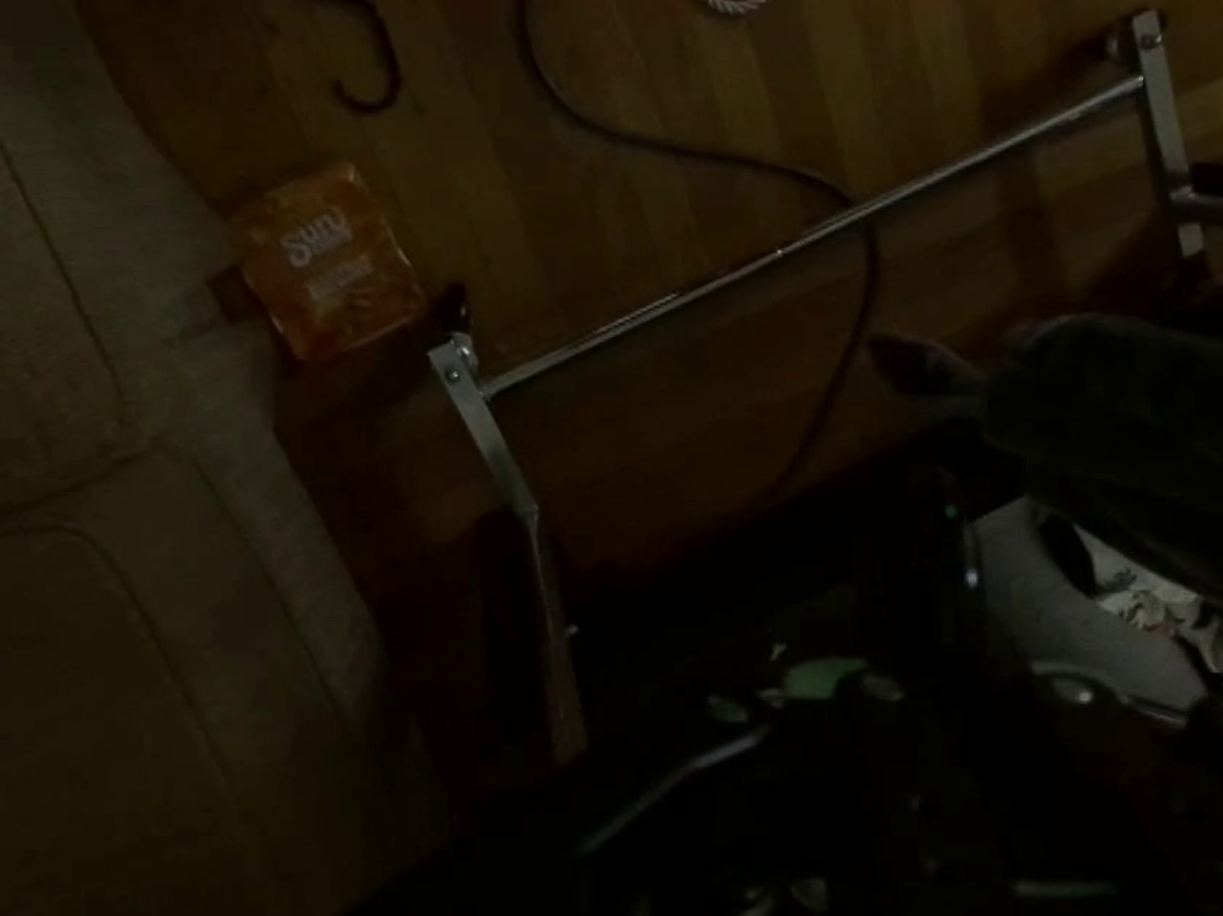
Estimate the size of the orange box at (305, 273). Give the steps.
Actual size ≈ 13.4 cm
Edge pixels: (259, 297), (389, 232)
Size in pixels = √((389 − 259)² + (297 − 232)²) = 145 px
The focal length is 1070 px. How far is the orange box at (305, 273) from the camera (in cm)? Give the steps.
Depth = focal length × actual size ÷ size in pixels = 1070 × 13.4 ÷ 145 = 98.9 cm
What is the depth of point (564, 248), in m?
1.04
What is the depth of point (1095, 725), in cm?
11.9
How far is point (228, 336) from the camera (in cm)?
90.3
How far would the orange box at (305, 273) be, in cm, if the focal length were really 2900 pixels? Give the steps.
Depth = focal length × actual size ÷ size in pixels = 2900 × 13.4 ÷ 145 = 268.0 cm
